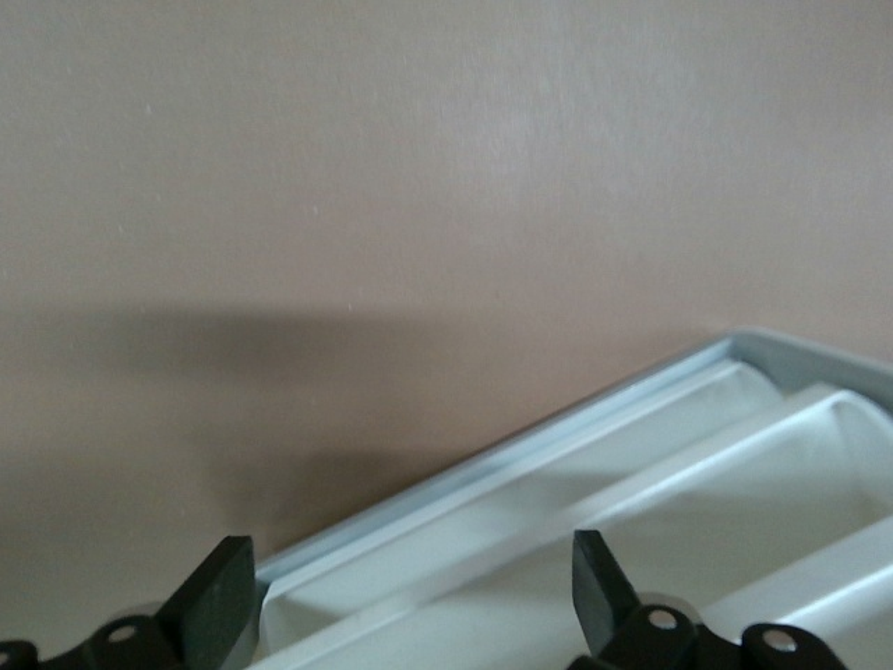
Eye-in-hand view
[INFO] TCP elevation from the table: 105 millimetres
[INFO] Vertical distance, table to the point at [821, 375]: 52 millimetres
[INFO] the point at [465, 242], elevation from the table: 0 millimetres
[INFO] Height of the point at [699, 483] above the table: 68 millimetres
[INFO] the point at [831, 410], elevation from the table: 63 millimetres
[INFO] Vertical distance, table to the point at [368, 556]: 29 millimetres
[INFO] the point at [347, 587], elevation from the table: 32 millimetres
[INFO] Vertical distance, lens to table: 250 millimetres
